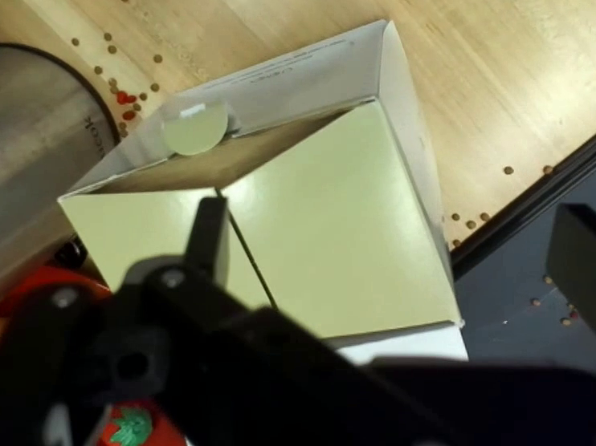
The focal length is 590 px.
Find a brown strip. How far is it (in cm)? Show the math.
Location: (242, 154)
Opposite edges: (216, 147), (229, 184)
Apparent size = √((229 − 216)² + (184 − 147)²) = 39 px
True size ≈ 1.7 cm
Distance = focal length × true size ÷ apparent size = 590 × 1.7 ÷ 39 = 25.7 cm
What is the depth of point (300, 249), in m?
0.250
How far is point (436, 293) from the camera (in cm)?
24.9
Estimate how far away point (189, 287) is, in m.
0.111
